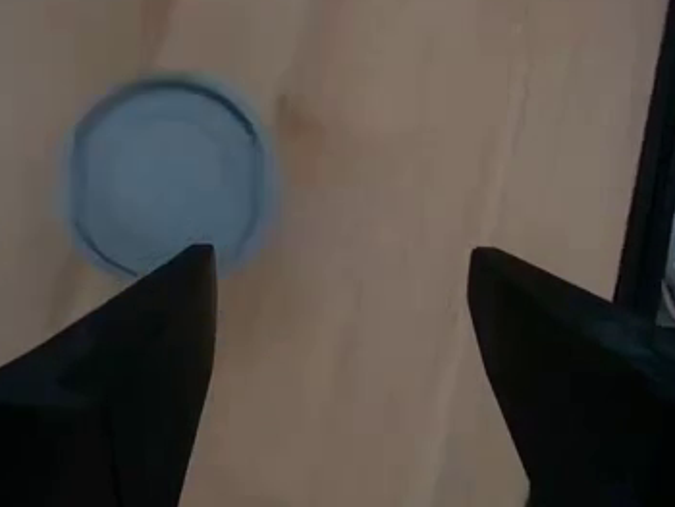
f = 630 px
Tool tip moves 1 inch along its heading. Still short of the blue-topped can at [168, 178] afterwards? Yes.
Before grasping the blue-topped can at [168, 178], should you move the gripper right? No.
